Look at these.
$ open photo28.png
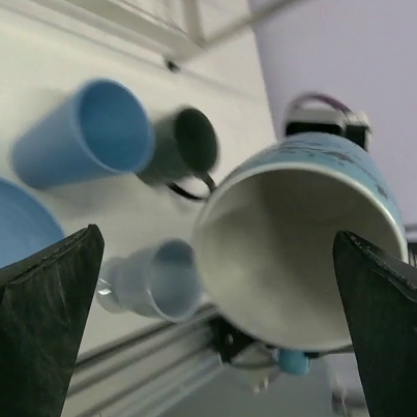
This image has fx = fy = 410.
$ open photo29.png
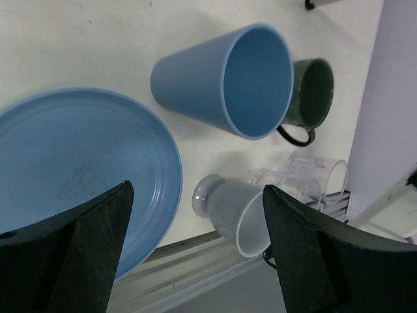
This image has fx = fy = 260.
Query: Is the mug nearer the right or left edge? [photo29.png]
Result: right
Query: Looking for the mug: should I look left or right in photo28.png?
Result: left
